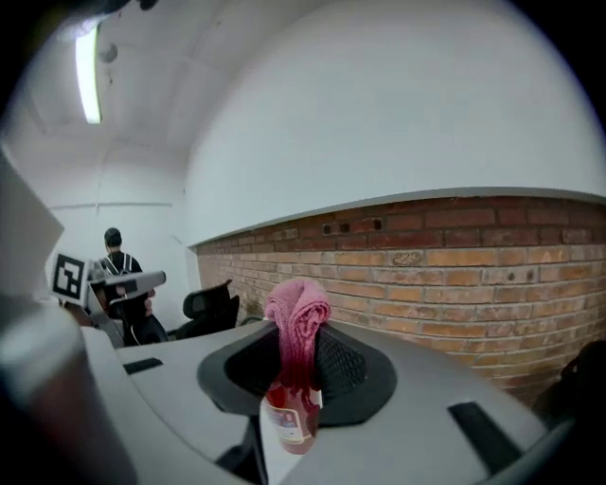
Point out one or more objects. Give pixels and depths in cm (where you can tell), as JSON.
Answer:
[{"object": "extinguisher", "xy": [287, 421]}, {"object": "cloth", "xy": [297, 322], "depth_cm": 9.3}]

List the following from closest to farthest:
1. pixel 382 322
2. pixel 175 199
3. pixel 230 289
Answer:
1. pixel 382 322
2. pixel 230 289
3. pixel 175 199

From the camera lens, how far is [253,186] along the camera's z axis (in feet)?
2.063

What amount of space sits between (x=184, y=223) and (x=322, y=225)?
2.447 meters

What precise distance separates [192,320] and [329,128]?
3.259 ft

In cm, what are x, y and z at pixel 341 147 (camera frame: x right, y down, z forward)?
(12.1, -29.3, 34.8)

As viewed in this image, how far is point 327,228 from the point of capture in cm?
57.2

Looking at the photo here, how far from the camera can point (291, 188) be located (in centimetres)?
48.2

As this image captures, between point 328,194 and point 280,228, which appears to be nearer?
point 328,194

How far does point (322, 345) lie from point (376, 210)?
47.9cm

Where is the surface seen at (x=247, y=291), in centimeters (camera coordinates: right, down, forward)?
(-38.5, 30.7, 102.4)

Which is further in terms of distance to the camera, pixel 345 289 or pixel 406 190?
pixel 345 289

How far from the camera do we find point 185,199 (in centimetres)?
194.0

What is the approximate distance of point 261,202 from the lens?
0.594m

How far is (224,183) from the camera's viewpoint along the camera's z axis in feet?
2.769

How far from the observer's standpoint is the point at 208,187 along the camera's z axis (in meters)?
1.069

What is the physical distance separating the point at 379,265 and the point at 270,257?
0.572 metres

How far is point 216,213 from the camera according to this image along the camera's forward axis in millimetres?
960
